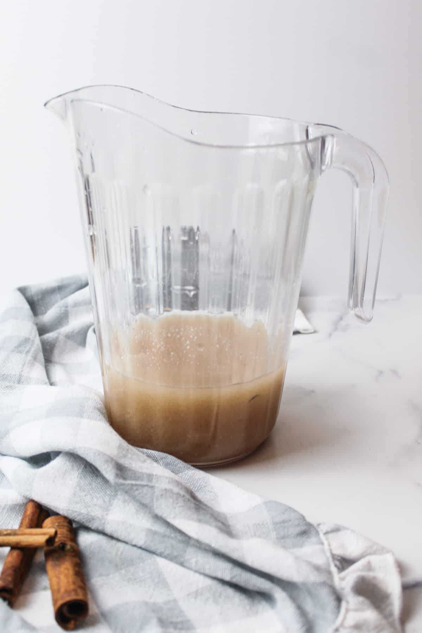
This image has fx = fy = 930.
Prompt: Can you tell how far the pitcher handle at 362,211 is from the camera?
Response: 0.557 m

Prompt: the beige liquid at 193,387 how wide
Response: 0.106 m

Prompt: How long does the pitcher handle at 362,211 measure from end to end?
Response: 0.111 m

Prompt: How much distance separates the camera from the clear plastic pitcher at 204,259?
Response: 0.540 m

